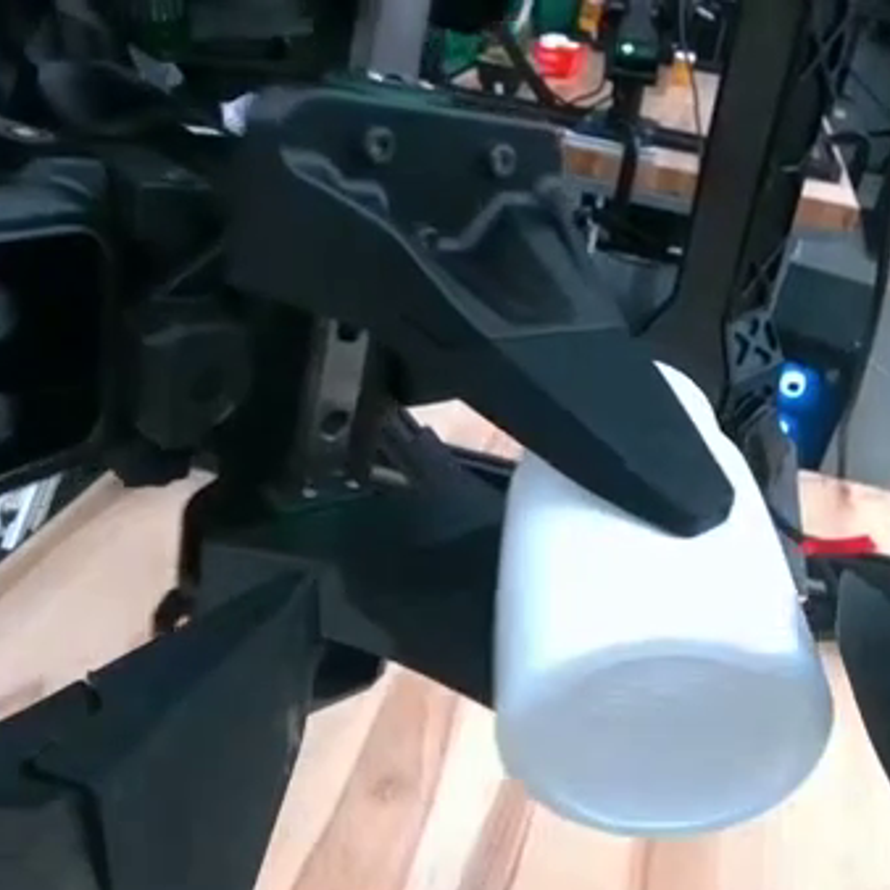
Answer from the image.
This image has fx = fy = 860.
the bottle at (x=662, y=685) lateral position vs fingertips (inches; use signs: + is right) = 0.2
